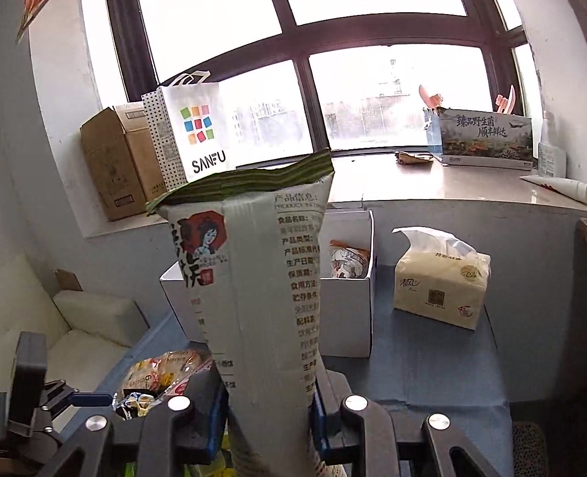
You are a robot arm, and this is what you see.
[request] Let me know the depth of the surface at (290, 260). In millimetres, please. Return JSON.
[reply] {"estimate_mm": 77}
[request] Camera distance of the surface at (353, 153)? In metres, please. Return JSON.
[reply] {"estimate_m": 0.982}
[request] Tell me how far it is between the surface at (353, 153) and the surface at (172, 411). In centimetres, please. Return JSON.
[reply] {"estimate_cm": 102.1}
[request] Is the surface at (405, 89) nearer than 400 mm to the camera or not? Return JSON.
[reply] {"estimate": false}
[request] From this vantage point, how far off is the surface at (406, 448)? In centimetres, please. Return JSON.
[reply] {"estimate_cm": 6.0}
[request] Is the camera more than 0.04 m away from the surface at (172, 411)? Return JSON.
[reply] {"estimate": true}
